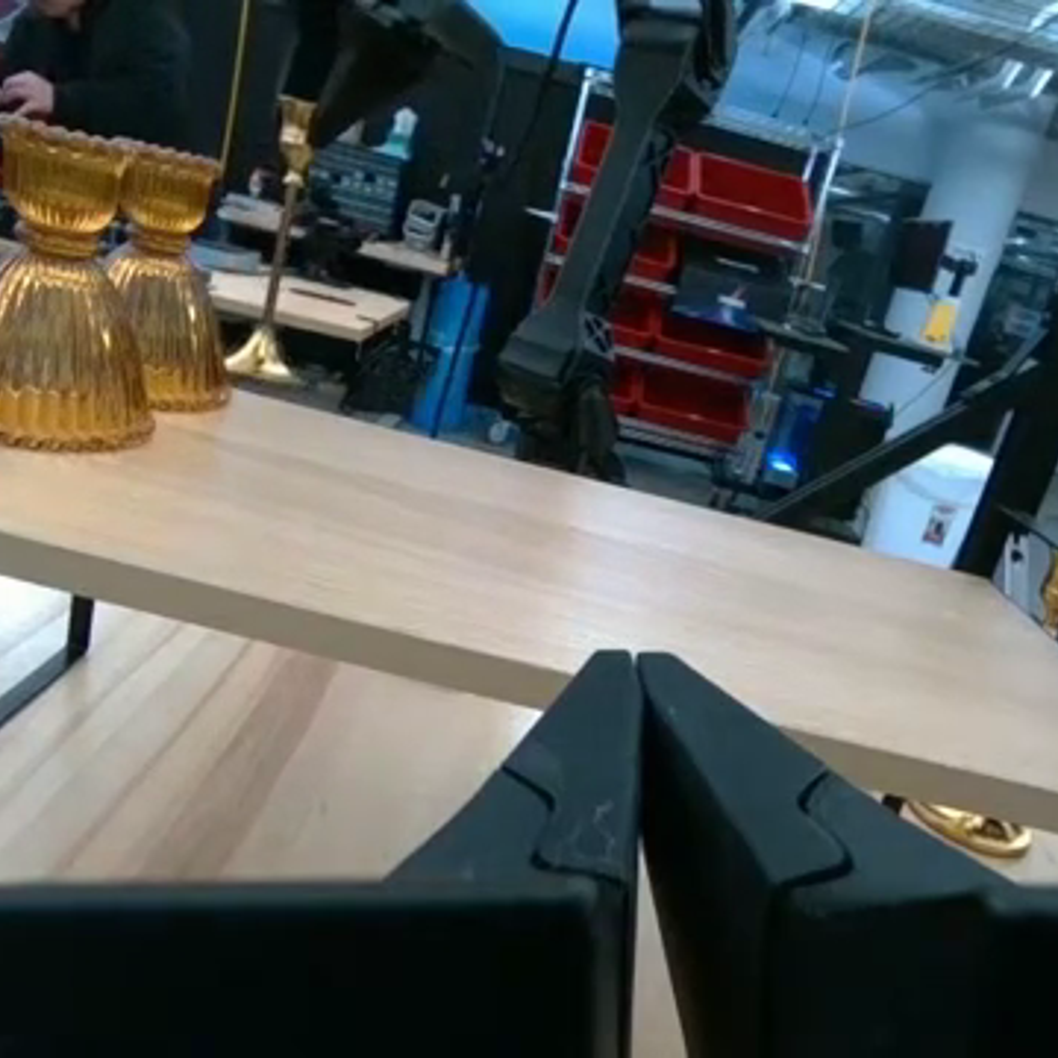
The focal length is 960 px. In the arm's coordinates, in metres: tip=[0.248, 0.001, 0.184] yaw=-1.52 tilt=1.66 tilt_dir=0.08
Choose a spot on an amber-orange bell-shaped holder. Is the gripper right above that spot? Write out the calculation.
Amber-orange bell-shaped holder: at (36, 377)
Spot straight below the gripper: below the picture
Offset right in the picture ≈ -0.167 m
Offset up in the picture ≈ 0.186 m
Picture right, in the arm's axes = (cos(yaw), sin(yaw)) = (cos(-1.52), sin(-1.52)) = (0.051, -0.999)
Picture up, in the arm's axes = (-sin(yaw), cos(yaw)) = (0.999, 0.051)
Move = offset right × picture right + offset up × picture up = -0.167 × (0.051, -0.999) + 0.186 × (0.999, 0.051) = (0.177, 0.176) m
Goal = tip + move = (0.248, 0.001) + (0.177, 0.176) = (0.425, 0.177) m
Length of the move = √(0.177² + 0.176²) = 0.250 m
Lined up (within 0.02 m)? 0.250 ≥ 0.02, so no
